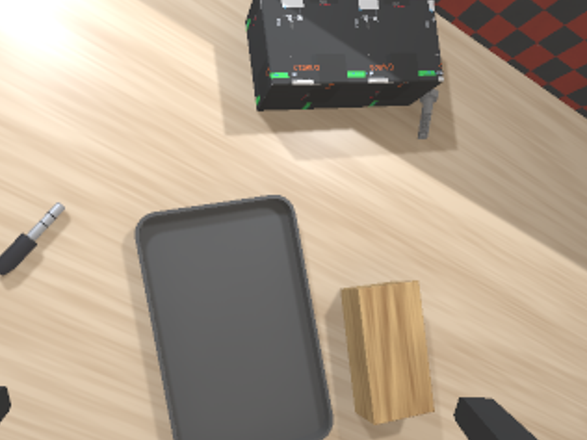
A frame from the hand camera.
Compared with the block near (387,351), is the plug near (25,242) closer to the camera? Return JSON. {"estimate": true}
What distance is the box near (342,47) from the camera at, in cm? Roughly is fine. Return JSON. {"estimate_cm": 28}
How distant is the block near (387,351) from the plug near (25,242), in cm? Roughly is fine. Return JSON. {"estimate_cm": 26}
please estimate depth for point (554,251)
(Unit: cm) Roughly is fine. Return JSON. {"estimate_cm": 38}
